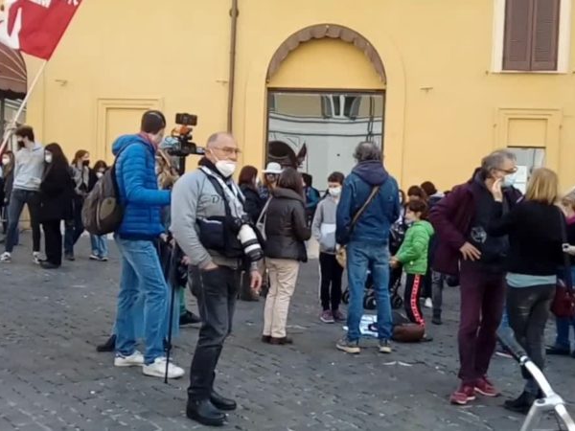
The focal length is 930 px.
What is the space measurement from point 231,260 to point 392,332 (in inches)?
130

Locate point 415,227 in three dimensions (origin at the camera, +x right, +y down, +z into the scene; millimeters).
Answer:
(1339, 125, 9697)

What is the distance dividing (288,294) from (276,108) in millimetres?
9985

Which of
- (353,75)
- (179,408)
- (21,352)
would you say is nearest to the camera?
(179,408)

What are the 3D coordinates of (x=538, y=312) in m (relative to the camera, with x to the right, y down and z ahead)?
(1.79, 0.70, 6.58)

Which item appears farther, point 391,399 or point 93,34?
point 93,34

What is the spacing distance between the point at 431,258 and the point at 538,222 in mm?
4252

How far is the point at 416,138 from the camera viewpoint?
17545 mm

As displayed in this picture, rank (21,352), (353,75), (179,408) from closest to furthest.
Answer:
(179,408), (21,352), (353,75)

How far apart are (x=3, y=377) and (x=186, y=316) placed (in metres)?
2.57

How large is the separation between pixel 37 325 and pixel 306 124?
10.1 m

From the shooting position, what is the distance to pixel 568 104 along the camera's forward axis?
16.9 m

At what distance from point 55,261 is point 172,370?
6.55 m

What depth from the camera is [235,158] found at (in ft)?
20.2

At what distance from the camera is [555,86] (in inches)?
667

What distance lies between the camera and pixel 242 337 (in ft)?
29.2

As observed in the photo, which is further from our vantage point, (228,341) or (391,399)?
(228,341)

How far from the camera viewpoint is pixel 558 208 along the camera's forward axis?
21.8ft

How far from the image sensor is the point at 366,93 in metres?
17.9

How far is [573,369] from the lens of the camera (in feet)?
26.9

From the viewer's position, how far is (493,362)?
8.26 meters

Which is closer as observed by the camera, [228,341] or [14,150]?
[228,341]

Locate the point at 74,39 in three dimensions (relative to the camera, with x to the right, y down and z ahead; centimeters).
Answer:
(-419, -346, 1856)
